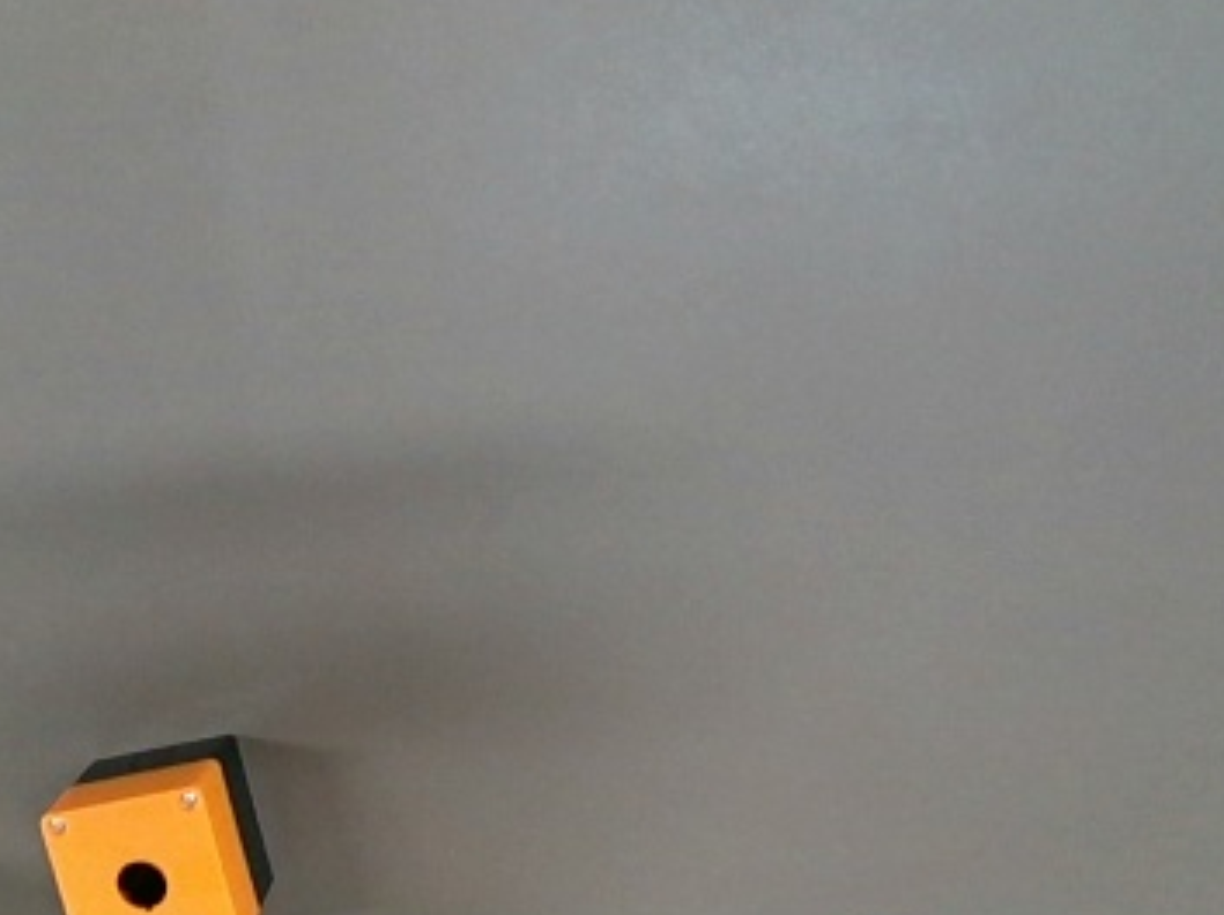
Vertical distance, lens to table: 59.5 centimeters
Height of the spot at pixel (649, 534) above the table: 0.0 centimeters
